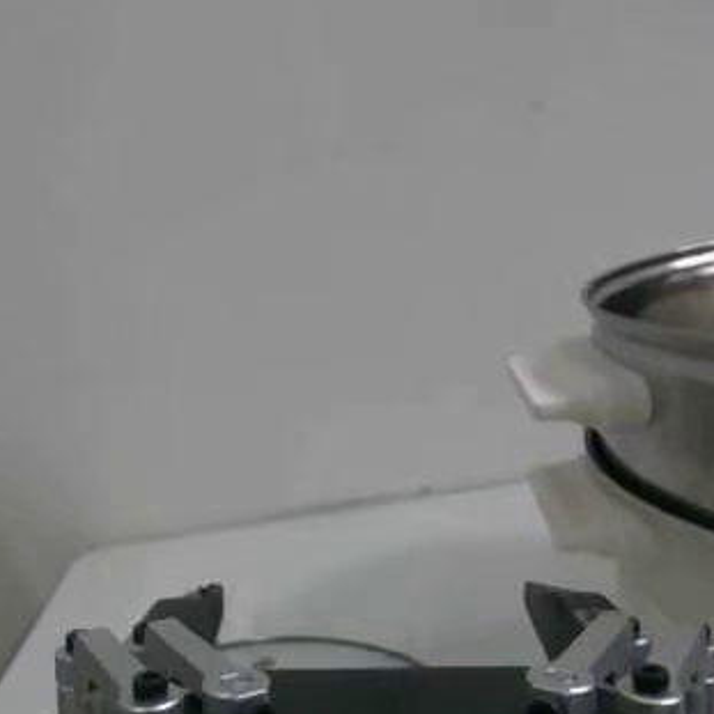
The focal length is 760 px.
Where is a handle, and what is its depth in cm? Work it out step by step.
Pixel: (577, 389)
Opposite edges: (515, 384), (646, 384)
Apparent size = 646 − 515 = 131 px
True size ≈ 5.5 cm
Depth = focal length × true size / apparent size = 760 × 5.5 / 131 = 31.9 cm
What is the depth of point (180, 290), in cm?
64.1
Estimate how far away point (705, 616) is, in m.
0.294
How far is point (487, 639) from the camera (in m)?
0.484
